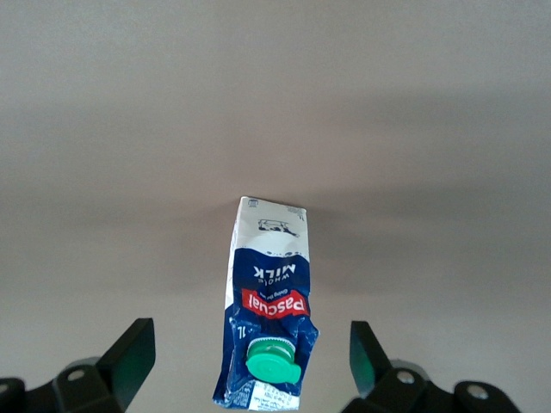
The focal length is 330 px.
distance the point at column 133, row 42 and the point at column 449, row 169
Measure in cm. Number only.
34.3
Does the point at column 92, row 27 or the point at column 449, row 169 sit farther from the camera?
point at column 449, row 169
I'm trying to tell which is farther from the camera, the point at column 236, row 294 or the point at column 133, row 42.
point at column 133, row 42
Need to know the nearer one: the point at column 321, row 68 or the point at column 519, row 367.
point at column 321, row 68
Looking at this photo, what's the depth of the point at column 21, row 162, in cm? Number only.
36.4
